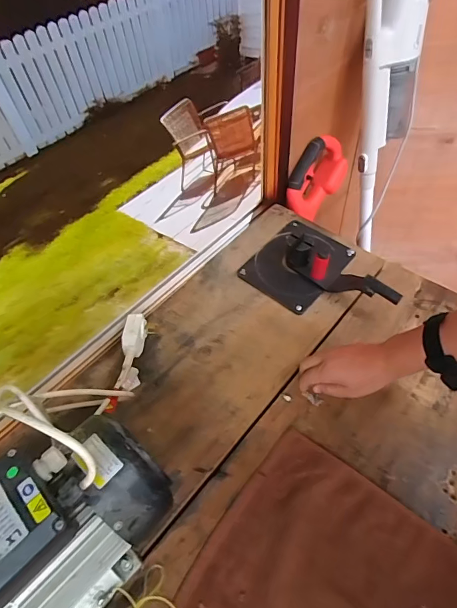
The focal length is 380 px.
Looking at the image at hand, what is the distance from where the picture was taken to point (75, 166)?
1.540 ft

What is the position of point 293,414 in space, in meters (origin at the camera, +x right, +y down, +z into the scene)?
(0.100, 0.170, 0.591)

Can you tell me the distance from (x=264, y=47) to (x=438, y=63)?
1.628ft

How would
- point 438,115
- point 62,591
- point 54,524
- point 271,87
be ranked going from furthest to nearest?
point 438,115
point 271,87
point 62,591
point 54,524

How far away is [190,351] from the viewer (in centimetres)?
67.3

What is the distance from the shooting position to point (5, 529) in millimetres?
305

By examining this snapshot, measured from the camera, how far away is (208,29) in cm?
50.7

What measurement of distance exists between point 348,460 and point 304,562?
0.467ft

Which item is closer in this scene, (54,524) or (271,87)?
(54,524)

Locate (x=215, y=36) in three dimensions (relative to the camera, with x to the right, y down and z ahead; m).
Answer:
(-0.018, -0.363, 0.519)

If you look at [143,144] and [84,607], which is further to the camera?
[143,144]

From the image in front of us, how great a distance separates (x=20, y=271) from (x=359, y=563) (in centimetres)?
55.8

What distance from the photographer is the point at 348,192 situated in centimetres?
112.9

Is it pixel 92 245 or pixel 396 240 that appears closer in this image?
pixel 92 245

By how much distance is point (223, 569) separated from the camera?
1.573 feet

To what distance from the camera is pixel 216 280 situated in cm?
76.6

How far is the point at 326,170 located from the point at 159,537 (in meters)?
0.809

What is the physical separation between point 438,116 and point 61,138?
0.916 metres

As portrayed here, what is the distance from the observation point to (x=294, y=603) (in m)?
0.453

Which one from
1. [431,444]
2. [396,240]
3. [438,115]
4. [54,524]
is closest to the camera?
[54,524]

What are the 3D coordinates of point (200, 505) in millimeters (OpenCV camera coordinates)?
(-39, 278, 529)

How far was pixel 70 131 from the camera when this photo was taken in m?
0.440

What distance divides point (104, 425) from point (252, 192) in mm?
552
